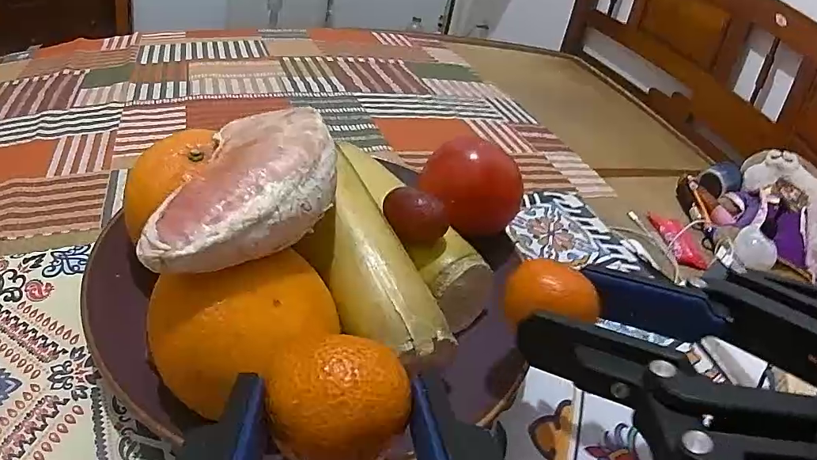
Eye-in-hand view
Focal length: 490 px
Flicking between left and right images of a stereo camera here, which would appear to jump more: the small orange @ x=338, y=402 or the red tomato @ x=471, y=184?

the small orange

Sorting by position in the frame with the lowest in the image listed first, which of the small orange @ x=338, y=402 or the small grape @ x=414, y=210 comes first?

the small orange

